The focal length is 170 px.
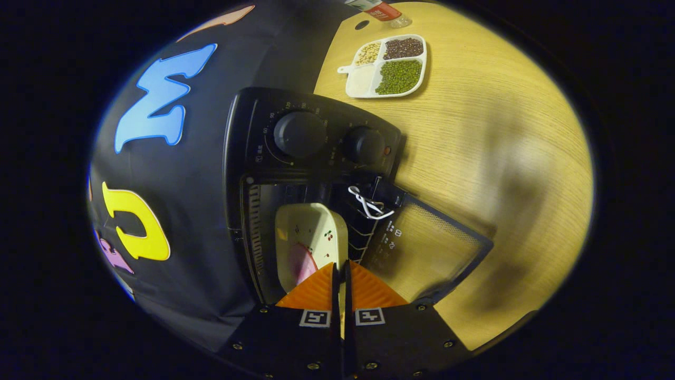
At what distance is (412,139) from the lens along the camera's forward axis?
0.595ft

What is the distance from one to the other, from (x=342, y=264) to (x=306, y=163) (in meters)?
0.098

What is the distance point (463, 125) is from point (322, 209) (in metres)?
0.176

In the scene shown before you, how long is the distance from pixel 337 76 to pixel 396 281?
0.447 metres

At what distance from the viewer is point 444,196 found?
155 mm

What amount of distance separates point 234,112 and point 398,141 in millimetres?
165

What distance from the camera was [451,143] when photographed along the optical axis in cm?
14.2

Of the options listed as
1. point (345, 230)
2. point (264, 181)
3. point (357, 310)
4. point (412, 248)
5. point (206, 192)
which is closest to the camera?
point (357, 310)

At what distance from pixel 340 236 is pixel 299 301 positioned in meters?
0.071

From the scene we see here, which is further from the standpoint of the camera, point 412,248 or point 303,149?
point 412,248

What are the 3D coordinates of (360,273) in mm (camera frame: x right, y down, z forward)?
(17, 70, 116)

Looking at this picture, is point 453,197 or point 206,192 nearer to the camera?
point 453,197

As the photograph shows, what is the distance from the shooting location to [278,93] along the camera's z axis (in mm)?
88

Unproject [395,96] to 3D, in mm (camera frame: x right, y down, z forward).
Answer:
(71, -138, 171)

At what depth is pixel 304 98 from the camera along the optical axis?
0.100m

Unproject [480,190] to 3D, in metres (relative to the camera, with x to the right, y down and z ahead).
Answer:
(0.138, -0.004, 0.122)

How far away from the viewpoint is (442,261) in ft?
0.494

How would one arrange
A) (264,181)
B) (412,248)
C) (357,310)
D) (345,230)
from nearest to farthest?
(357,310) < (264,181) < (345,230) < (412,248)

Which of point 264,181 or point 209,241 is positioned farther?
point 209,241

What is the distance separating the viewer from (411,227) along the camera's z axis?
7.38 inches

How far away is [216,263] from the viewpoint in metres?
0.434

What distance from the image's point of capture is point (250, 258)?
0.448ft

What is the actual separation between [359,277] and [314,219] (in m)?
0.082
